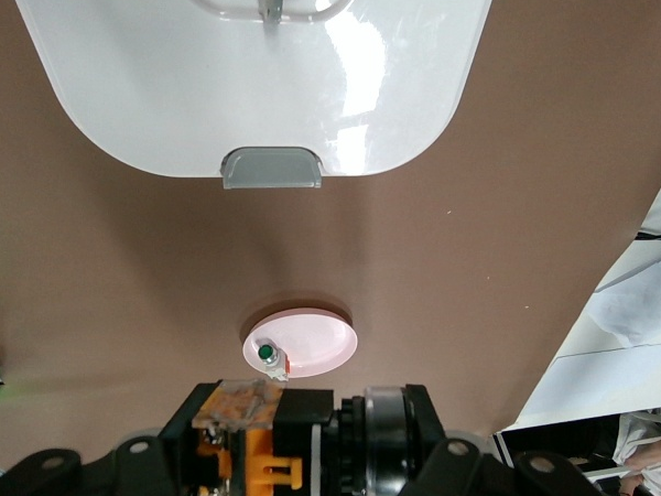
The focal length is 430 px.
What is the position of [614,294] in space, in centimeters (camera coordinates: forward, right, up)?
(72.9, 49.4, -8.2)

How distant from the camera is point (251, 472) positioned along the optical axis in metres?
0.12

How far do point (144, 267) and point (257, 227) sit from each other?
156 mm

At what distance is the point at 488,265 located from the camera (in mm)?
621

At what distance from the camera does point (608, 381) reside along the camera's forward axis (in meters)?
1.01

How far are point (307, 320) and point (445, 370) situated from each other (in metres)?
0.35

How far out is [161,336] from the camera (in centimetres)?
64.9

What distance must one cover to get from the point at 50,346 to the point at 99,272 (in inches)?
7.62

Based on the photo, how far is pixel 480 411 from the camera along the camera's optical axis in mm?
1014

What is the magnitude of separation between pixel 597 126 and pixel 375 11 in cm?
37.4

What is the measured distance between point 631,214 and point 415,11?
52.5 cm

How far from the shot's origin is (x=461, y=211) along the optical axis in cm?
53.9

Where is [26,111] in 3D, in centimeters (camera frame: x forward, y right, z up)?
(38.7, -27.3, 12.2)

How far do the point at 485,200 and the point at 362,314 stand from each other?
0.26 meters

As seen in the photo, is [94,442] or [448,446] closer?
[448,446]

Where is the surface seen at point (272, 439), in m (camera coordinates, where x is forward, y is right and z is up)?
(0.117, -0.016, -0.053)

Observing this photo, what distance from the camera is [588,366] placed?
931mm

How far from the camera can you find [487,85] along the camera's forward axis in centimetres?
42.2

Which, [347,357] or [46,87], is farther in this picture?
[347,357]

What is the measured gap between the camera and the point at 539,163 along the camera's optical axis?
50.1 cm

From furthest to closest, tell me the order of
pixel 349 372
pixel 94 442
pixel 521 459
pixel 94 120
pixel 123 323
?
pixel 94 442, pixel 349 372, pixel 123 323, pixel 94 120, pixel 521 459

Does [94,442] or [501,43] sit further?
[94,442]

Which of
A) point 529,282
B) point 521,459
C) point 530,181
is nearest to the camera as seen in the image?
point 521,459
